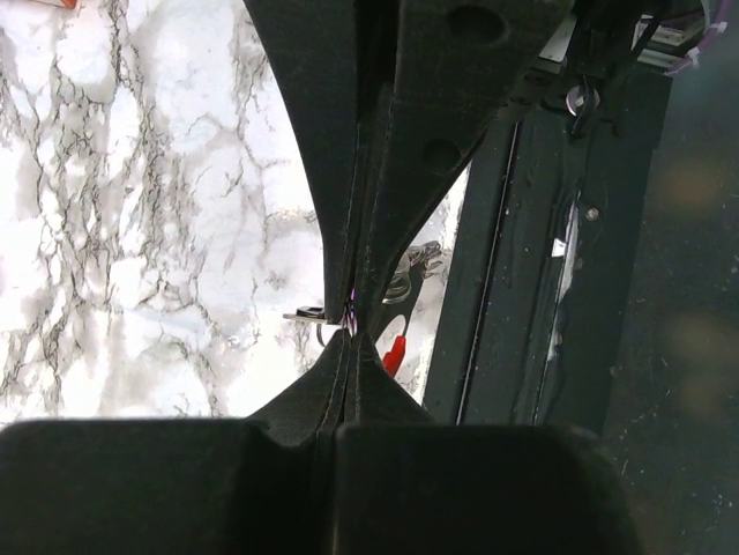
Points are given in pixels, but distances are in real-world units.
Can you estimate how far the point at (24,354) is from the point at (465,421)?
Looks like 368 mm.
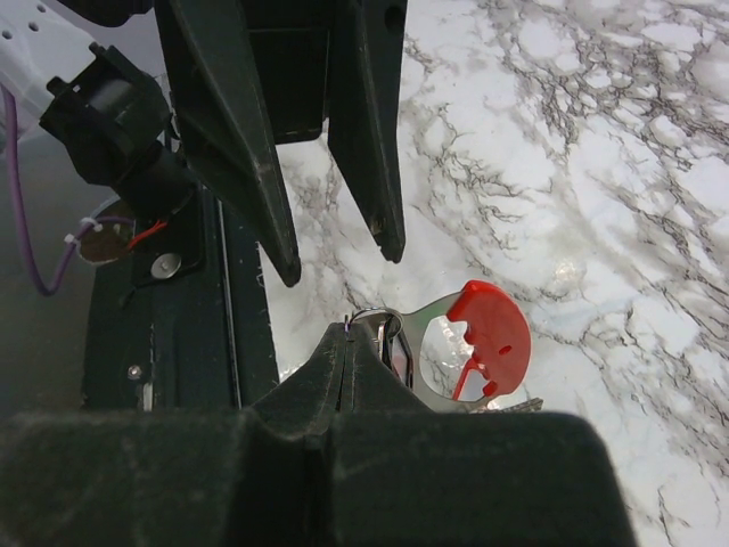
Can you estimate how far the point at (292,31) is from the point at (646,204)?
Looks like 302 mm.
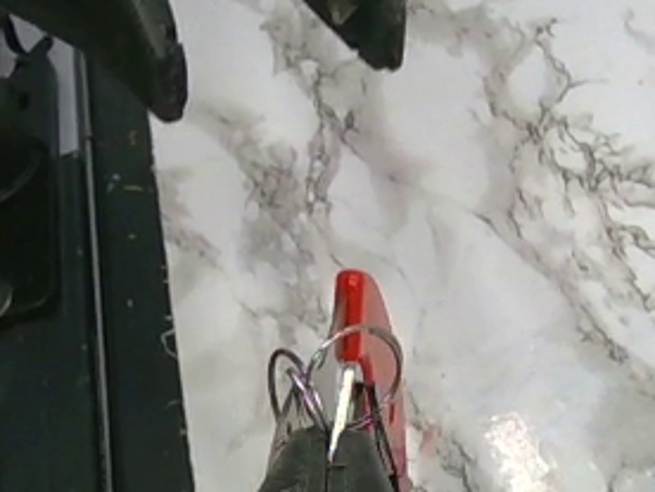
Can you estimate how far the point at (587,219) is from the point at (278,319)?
Looks like 140 mm.
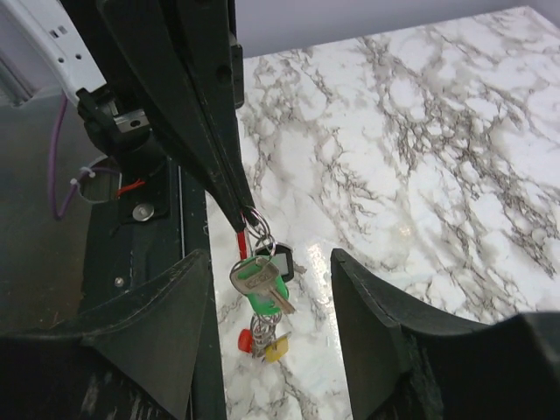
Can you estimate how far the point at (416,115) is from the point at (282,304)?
Looks like 458 mm.
